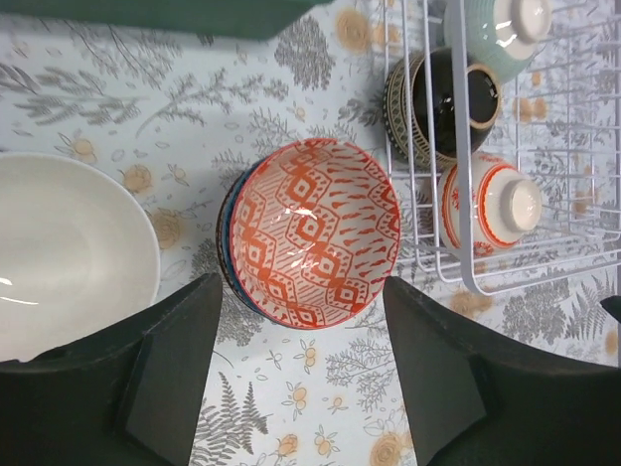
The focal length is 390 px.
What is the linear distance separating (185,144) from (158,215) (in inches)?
2.20

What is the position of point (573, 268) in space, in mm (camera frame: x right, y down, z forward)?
(378, 51, 557)

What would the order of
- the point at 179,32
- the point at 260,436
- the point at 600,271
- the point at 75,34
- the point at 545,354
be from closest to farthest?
the point at 545,354
the point at 75,34
the point at 179,32
the point at 260,436
the point at 600,271

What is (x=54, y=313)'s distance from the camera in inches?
9.10

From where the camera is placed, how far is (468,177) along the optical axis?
0.882 ft

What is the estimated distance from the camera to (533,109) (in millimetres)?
501

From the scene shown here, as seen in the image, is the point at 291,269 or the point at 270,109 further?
the point at 270,109

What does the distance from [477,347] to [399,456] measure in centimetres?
38.3

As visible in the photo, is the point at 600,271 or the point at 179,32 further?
the point at 600,271

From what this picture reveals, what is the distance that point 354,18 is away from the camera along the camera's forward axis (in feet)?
1.187

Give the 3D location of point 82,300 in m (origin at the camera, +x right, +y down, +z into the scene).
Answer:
(-0.141, 0.042, 0.238)

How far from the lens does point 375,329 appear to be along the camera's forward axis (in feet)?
1.240

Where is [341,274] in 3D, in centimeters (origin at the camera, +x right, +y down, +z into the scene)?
(2.2, 3.0, 28.1)

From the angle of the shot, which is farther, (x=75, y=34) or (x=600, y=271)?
(x=600, y=271)

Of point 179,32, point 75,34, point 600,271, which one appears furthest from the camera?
point 600,271

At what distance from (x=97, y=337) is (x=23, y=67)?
0.780ft

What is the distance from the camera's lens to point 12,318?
22.2 centimetres

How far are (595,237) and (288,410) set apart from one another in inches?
20.92

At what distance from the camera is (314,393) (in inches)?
13.57

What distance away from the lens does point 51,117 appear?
0.245m

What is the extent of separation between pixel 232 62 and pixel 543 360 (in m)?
0.300

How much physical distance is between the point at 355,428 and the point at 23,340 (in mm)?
285

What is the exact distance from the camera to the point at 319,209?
284mm
